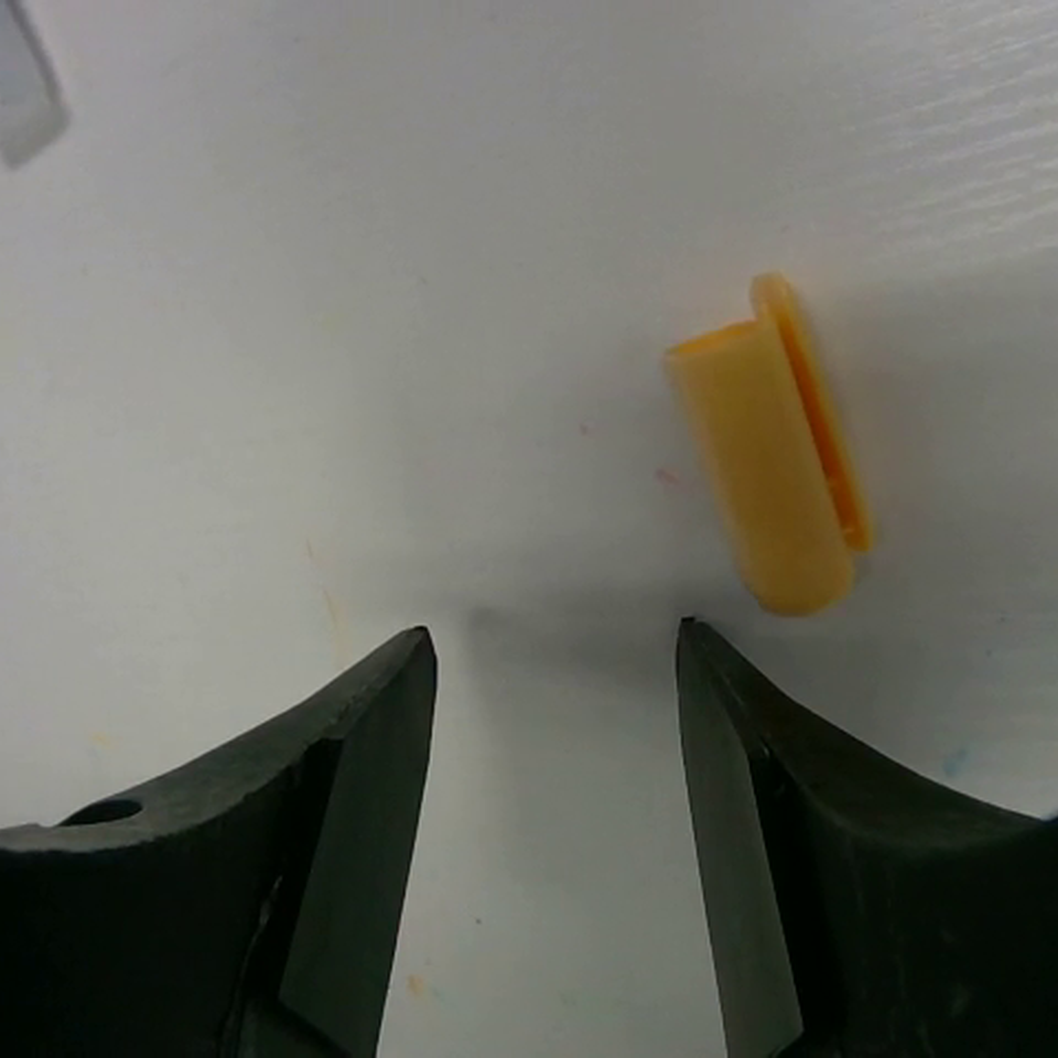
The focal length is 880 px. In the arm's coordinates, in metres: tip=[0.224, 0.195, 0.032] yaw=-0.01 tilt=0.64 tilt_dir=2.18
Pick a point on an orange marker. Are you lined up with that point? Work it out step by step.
Orange marker: pixel (754, 397)
Going straight down, the gripper lands at: (578, 625)
Gap right in the picture: about 0.032 m
Gap up in the picture: about 0.045 m
Picture right, in the arm's axes = (cos(yaw), sin(yaw)) = (cos(-0.01), sin(-0.01)) = (1.000, -0.010)
Picture up, in the arm's axes = (-sin(yaw), cos(yaw)) = (0.010, 1.000)
Move = gap right * picture right + gap up * picture up = 0.032 * (1.000, -0.010) + 0.045 * (0.010, 1.000) = (0.032, 0.045) m
New position = tip + move = (0.224, 0.195) + (0.032, 0.045) = (0.256, 0.240) m
Length of the move = sqrt(0.032^2 + 0.045^2) = 0.055 m
Lined up (within 0.02 m)? 0.055 >= 0.02, so no
